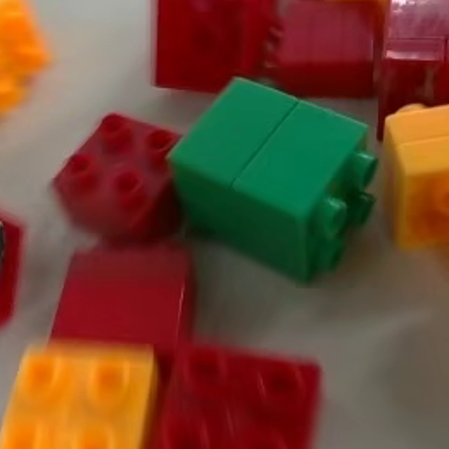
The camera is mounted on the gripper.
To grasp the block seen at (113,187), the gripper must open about 3.1 centimetres.
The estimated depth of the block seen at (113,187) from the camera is 17.2 centimetres.
